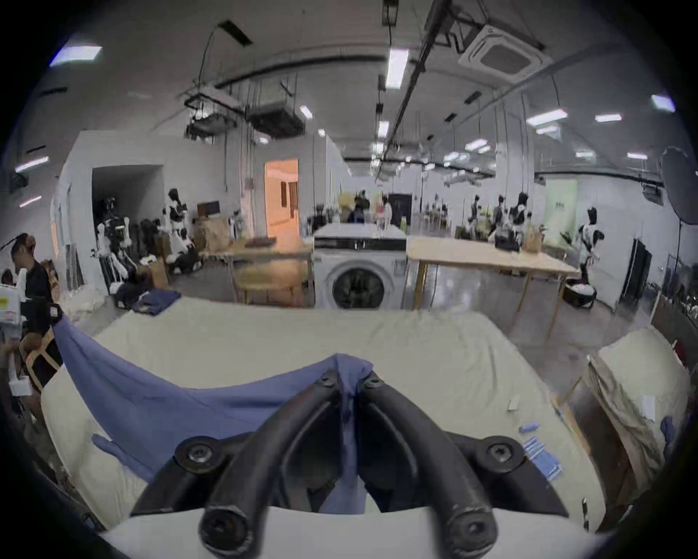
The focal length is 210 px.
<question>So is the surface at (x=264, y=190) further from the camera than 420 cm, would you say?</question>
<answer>Yes</answer>
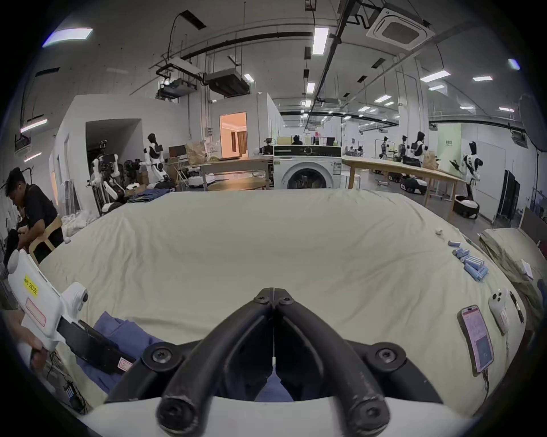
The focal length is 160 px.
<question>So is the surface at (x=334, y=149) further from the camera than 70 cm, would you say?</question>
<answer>Yes</answer>
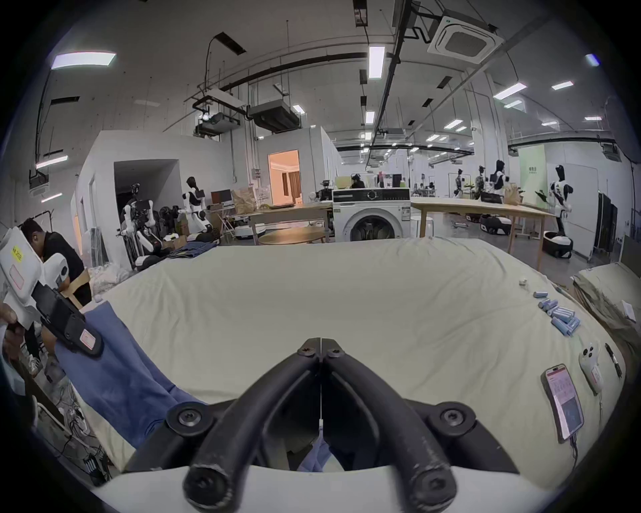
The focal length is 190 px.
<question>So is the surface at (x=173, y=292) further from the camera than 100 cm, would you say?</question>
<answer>No</answer>
